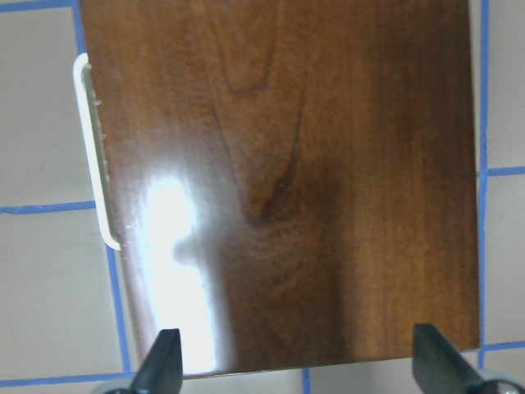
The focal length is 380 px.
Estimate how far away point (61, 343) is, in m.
0.511
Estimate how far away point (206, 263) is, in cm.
27.7
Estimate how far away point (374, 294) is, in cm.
28.4
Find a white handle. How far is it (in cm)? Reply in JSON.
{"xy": [88, 135], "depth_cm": 35.3}
